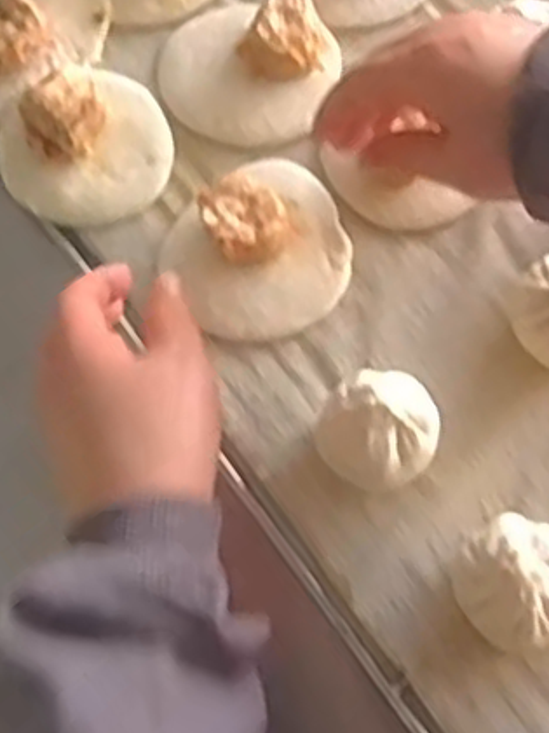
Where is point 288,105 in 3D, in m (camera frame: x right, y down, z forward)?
(0.008, -0.141, 0.575)

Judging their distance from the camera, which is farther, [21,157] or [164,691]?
[21,157]

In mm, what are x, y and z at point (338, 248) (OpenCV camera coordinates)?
(33, -60, 542)

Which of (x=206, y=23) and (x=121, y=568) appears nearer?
(x=121, y=568)

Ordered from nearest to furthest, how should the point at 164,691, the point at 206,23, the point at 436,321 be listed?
the point at 164,691
the point at 436,321
the point at 206,23

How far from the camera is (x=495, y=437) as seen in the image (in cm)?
50.4

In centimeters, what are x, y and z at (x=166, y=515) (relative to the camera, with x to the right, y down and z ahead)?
(-3.6, 5.0, 36.3)

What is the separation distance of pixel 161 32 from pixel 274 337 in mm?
196

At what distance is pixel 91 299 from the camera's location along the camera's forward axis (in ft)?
1.485

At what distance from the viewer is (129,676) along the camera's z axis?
333mm

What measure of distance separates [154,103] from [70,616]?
325 mm

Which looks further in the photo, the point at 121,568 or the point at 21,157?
the point at 21,157

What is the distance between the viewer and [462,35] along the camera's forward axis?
0.404 m

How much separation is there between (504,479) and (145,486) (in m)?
0.194

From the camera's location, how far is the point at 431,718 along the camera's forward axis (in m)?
0.465

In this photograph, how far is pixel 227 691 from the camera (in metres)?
0.354

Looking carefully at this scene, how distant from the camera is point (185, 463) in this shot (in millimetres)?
384

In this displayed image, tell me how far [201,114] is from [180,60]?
0.119ft

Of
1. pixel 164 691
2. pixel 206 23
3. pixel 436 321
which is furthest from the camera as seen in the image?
pixel 206 23

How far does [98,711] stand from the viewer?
320 mm

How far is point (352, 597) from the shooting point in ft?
1.587

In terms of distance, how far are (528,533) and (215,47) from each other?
0.310m

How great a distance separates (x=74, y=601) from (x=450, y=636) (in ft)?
0.651
